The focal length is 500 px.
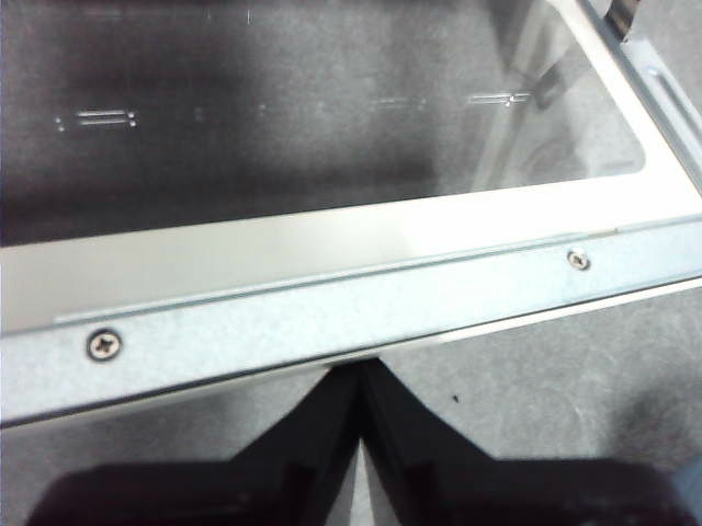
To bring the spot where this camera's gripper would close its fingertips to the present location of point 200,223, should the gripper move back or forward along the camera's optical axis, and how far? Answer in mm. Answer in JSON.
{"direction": "forward", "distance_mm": 84}

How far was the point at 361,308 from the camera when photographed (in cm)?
11.4

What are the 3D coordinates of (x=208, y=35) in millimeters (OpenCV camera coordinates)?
(-65, -99, 218)

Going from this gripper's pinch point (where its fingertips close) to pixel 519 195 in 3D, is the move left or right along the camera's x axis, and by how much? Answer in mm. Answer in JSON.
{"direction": "right", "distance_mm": 44}

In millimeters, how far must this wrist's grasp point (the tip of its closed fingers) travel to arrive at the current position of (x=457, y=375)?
123

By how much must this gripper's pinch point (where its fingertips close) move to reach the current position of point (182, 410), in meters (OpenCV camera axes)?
(-0.071, 0.028, 0.074)

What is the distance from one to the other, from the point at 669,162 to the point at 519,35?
142mm

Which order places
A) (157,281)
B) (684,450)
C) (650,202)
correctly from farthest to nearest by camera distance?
1. (684,450)
2. (650,202)
3. (157,281)

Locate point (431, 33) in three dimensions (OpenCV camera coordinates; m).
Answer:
(0.037, -0.117, 0.253)

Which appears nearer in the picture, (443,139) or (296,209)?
(296,209)

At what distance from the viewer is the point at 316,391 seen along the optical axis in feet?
0.342

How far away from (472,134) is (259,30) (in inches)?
4.46

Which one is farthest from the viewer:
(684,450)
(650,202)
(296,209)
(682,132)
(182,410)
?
(684,450)

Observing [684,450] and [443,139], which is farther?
[684,450]

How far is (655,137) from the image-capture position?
167 millimetres

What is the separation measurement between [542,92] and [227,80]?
157mm

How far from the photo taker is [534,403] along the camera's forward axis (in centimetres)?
24.6

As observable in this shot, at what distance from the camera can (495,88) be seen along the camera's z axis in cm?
26.1

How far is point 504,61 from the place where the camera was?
0.864ft

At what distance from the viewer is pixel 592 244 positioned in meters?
0.132

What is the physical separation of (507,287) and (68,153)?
6.85 inches

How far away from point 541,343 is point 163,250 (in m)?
0.196

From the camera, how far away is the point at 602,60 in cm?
19.4

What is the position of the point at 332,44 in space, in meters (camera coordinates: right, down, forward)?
(-0.012, -0.103, 0.235)

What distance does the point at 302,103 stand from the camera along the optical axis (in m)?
0.227

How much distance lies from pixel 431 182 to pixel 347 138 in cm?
4.6

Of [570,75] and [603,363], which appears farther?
[603,363]
